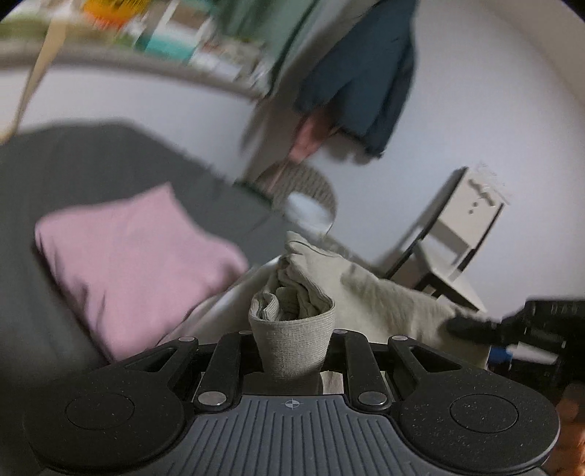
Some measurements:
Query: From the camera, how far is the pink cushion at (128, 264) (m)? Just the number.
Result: 0.18
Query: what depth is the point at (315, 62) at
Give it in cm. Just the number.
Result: 106
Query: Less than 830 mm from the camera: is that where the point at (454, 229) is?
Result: no
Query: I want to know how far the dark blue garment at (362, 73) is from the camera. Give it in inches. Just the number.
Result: 33
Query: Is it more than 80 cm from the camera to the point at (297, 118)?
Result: yes
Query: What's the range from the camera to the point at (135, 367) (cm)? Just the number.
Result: 7
